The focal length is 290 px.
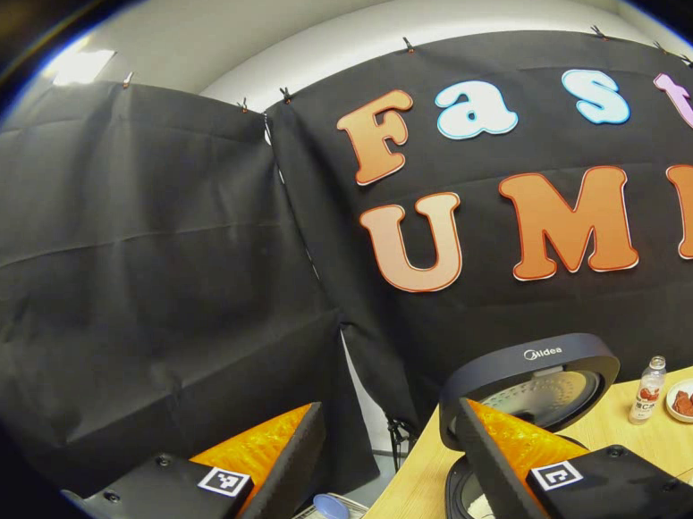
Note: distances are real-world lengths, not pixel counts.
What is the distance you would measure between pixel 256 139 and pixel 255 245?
509 millimetres

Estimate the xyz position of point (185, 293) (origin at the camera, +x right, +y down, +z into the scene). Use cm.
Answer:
(-38.9, 8.4, 60.6)

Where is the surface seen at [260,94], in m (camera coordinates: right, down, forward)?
(-0.435, -0.900, 1.117)

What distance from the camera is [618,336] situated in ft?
1.617

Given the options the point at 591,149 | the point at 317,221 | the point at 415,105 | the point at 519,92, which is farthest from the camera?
the point at 317,221

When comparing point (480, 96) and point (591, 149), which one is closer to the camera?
point (591, 149)

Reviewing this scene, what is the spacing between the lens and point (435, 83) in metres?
0.698

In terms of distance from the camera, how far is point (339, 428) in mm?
1000

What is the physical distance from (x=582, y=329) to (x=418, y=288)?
1.745ft

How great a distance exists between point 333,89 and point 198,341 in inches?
40.81

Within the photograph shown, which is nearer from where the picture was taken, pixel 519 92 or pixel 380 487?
pixel 519 92

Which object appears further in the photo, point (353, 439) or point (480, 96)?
point (353, 439)

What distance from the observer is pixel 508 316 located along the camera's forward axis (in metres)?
0.707

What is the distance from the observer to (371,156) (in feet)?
2.860

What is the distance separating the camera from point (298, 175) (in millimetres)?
1048

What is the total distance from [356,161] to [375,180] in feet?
0.358

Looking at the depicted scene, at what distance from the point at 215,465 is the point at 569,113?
3.061 feet

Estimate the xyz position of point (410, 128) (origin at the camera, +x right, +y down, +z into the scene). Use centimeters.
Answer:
(18.4, -46.3, 77.9)

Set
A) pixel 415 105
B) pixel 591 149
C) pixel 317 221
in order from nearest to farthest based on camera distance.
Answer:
1. pixel 591 149
2. pixel 415 105
3. pixel 317 221

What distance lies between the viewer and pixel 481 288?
0.741 metres

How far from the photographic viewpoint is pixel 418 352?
94.0cm

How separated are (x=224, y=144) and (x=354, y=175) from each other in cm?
47.1

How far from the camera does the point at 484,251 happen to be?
0.721 m
